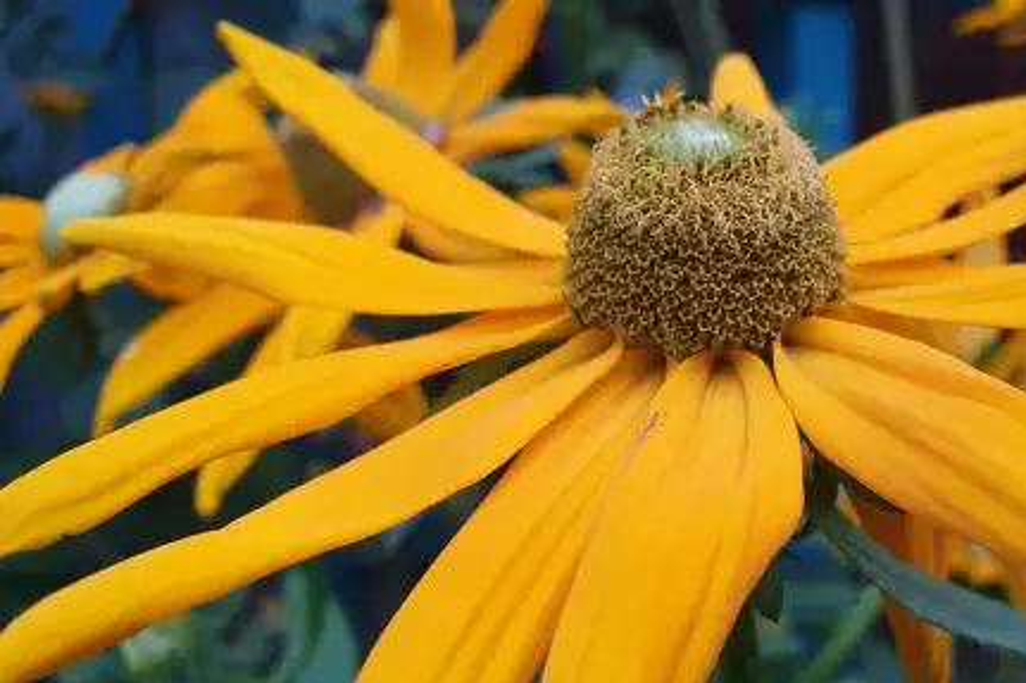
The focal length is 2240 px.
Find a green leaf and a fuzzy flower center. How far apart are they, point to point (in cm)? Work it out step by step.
Green leaf: at (943, 593), depth ~ 16.0 cm
Fuzzy flower center: at (703, 232), depth ~ 17.9 cm
Gap in the image plane ~ 3.2 cm
Depth gap = 17.9 - 16.0 = 1.9 cm
Distance = sqrt(gap in the image plane**2 + depth gap**2) = sqrt(3.2**2 + 1.9**2) = 3.7 cm
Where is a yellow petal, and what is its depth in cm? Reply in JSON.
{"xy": [1008, 481], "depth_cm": 15.1}
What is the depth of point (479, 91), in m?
0.24
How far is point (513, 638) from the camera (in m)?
0.15
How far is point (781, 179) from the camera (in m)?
0.18
